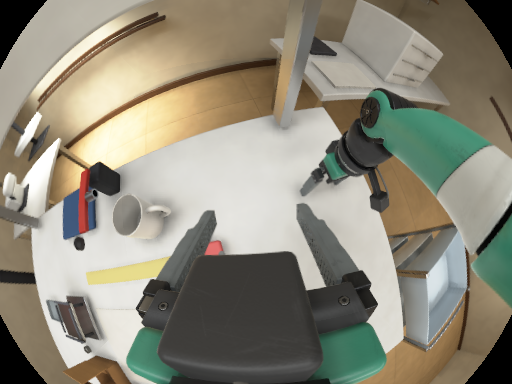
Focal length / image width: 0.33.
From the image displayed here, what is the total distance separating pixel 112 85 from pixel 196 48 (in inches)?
43.87

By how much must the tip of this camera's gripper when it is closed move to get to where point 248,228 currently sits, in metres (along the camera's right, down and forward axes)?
(-0.016, 0.055, 0.188)

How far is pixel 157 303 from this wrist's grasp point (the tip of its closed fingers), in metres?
0.126

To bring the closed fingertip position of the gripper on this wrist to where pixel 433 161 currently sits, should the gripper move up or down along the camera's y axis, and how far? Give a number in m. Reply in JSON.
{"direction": "up", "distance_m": 0.043}

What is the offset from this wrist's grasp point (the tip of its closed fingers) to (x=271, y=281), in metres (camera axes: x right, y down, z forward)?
(0.004, -0.001, -0.130)

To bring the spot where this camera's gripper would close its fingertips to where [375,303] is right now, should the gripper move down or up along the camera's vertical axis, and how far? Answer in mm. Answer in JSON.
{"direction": "down", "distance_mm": 25}

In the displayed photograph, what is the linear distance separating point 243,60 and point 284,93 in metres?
2.051

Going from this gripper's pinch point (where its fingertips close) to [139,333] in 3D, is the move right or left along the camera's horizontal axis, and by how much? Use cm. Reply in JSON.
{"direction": "left", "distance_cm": 4.0}

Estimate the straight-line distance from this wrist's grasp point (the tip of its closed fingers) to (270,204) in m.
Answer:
0.206

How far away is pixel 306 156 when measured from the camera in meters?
0.409

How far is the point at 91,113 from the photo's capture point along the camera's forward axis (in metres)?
1.368

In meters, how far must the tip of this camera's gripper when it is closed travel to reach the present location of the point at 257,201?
0.205

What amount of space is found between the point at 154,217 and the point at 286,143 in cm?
35.5

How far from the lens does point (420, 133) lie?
78 millimetres

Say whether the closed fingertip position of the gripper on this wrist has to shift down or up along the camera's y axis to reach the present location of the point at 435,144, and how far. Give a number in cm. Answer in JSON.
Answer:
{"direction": "up", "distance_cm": 5.4}

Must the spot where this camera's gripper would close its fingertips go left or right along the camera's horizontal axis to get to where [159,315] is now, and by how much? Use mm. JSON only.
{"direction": "left", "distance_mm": 35}

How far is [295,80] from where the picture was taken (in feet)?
0.900

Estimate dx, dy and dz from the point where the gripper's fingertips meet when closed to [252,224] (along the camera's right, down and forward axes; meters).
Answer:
(-0.007, 0.046, 0.190)

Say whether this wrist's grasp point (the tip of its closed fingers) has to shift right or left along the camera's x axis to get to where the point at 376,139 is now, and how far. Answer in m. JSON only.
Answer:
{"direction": "right", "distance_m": 0.127}

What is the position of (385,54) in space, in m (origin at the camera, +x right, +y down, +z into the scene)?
(0.862, -0.915, 0.632)
